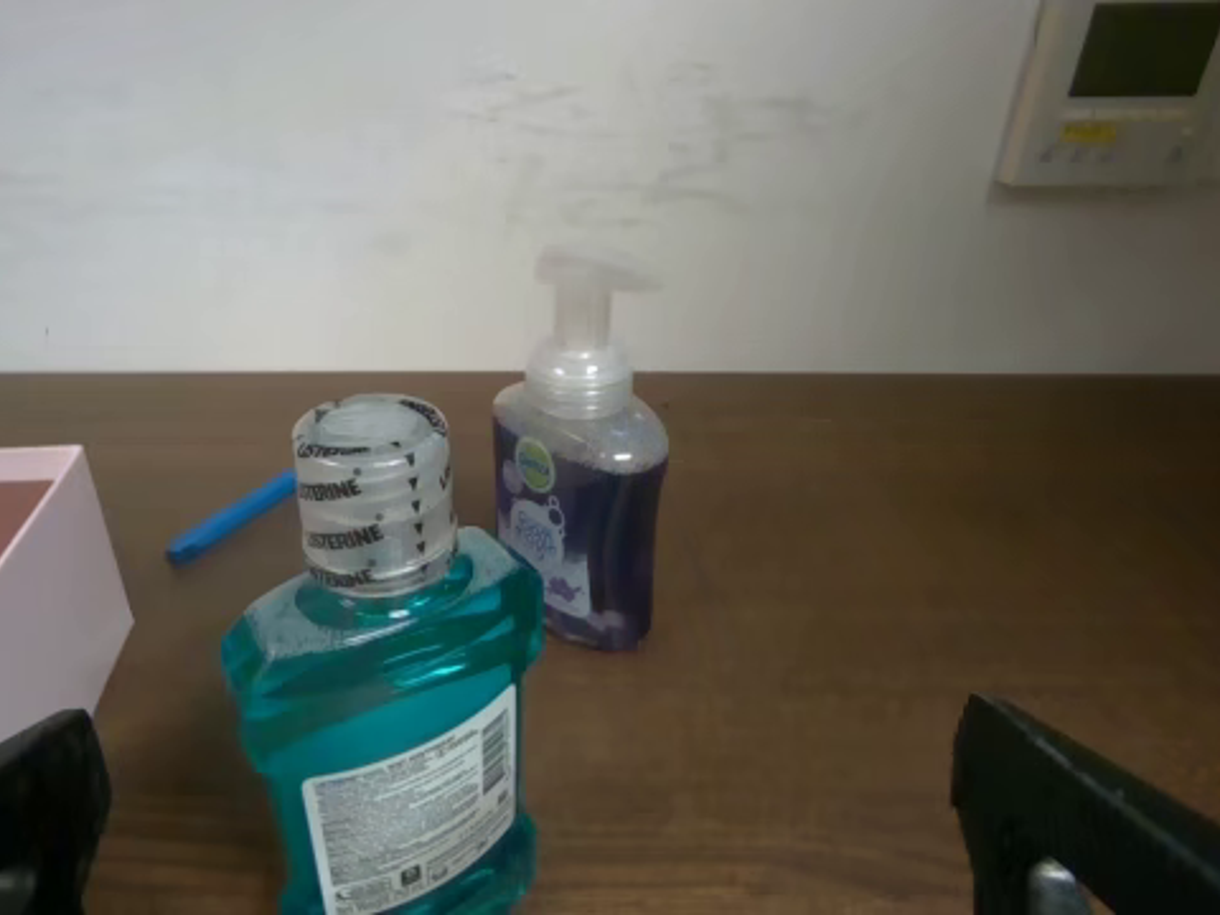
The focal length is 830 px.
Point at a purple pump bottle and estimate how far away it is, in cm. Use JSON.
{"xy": [580, 484], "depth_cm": 32.1}
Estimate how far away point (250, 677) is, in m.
0.170
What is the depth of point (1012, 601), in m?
0.383
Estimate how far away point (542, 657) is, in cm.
35.3
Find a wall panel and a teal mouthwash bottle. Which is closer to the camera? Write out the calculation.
Wall panel: at (1150, 92), depth ~ 51.7 cm
Teal mouthwash bottle: at (379, 687), depth ~ 17.5 cm
Comparison: 17.5 < 51.7
Closer to the camera: teal mouthwash bottle
